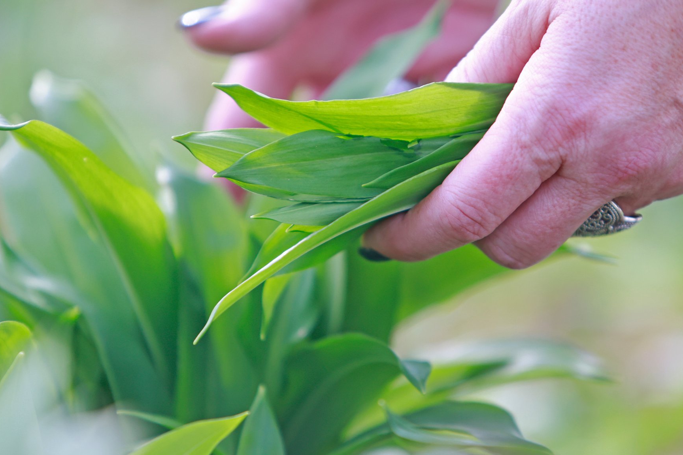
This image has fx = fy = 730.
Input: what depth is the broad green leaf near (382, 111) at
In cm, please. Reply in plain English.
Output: The broad green leaf near (382, 111) sits about 20.2 centimetres away.
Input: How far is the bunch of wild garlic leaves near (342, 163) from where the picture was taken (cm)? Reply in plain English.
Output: About 21.0 centimetres.
